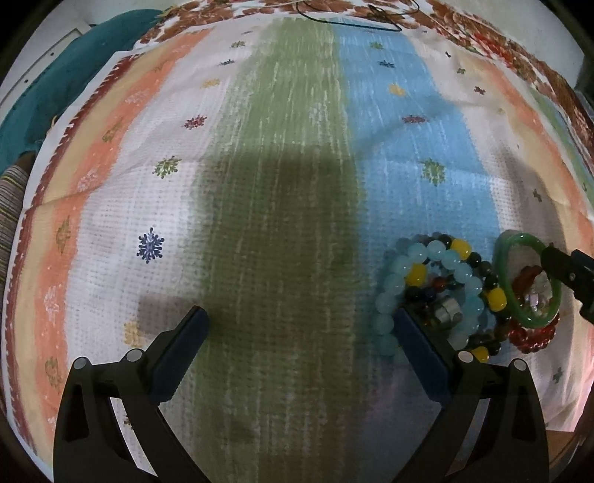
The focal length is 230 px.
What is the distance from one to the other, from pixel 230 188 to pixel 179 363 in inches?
4.03

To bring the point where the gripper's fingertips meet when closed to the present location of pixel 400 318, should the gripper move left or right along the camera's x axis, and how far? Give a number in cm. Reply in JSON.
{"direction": "right", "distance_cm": 4.8}

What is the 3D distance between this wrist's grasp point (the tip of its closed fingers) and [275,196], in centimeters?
6.5

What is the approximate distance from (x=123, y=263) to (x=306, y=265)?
120 mm

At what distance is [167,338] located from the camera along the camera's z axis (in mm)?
75

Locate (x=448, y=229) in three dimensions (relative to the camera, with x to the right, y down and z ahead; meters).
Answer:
(0.093, -0.010, 0.122)

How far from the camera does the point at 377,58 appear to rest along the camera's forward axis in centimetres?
19.5

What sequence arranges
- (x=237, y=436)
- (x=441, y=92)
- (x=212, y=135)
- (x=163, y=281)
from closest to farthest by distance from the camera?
(x=237, y=436) < (x=163, y=281) < (x=212, y=135) < (x=441, y=92)

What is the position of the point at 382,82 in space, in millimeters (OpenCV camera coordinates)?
(82, -163, 176)

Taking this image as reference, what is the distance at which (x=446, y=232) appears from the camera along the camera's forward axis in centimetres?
12.2

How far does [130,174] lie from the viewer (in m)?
0.141

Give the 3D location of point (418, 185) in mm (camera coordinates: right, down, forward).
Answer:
(77, -39, 132)

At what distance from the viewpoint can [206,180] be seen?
0.136 meters

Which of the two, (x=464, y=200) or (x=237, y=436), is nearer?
(x=237, y=436)

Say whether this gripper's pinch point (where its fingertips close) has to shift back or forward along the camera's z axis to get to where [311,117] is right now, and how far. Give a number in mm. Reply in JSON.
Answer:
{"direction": "forward", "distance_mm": 25}

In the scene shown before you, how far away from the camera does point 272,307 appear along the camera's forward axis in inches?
4.35

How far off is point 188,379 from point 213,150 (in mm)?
147

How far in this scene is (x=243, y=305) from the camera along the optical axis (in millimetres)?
110

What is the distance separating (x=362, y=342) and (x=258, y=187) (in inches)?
4.16

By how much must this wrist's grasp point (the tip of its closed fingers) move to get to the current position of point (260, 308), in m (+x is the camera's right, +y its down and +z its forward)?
(-0.020, -0.003, -0.020)

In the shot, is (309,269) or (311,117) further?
(311,117)

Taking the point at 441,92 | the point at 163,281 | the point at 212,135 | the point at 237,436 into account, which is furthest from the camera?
the point at 441,92

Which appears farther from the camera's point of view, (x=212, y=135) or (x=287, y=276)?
(x=212, y=135)

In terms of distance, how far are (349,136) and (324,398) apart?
0.538ft

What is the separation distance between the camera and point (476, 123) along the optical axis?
15.2cm

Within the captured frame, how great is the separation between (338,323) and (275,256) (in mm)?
48

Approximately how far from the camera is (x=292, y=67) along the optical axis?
7.27 inches
